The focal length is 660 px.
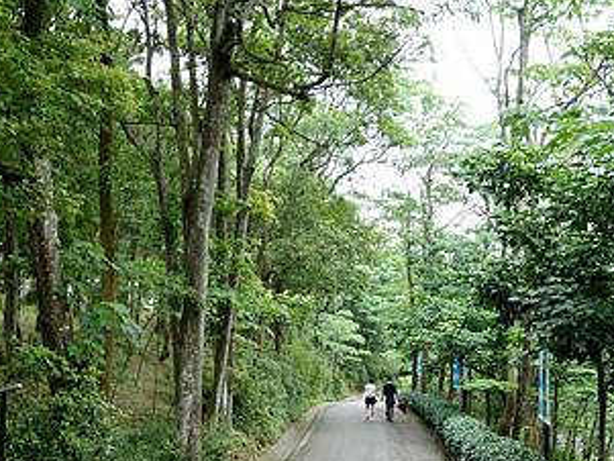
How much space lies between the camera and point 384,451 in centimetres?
1666

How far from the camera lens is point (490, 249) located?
17.7 metres

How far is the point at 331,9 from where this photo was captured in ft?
35.4

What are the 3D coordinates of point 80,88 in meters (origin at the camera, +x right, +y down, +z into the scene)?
(-2.38, -1.48, 7.08)

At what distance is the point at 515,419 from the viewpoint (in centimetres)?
1509

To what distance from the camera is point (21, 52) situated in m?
5.50

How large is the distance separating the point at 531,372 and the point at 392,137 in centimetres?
676

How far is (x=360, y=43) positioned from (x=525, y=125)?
15.7ft

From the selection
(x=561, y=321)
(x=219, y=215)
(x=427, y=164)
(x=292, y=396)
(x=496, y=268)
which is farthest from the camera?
(x=427, y=164)

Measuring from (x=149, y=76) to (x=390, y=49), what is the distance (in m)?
4.32

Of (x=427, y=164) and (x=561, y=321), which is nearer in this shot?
(x=561, y=321)

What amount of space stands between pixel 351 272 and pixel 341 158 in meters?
3.75

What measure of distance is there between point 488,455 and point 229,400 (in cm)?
504

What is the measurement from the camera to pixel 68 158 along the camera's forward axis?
7.77 m

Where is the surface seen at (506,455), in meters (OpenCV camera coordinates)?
(3.17, 3.58, 10.26)

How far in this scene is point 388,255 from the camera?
32.0m

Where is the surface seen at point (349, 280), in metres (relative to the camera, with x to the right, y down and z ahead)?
(1.45, 1.70, 22.08)

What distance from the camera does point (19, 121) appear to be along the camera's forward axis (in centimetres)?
558

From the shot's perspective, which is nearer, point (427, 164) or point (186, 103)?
point (186, 103)

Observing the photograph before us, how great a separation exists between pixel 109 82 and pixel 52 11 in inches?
40.9

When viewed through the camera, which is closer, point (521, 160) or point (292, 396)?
point (521, 160)

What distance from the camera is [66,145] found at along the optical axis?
24.6 ft

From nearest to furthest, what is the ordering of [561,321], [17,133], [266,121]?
[17,133]
[561,321]
[266,121]
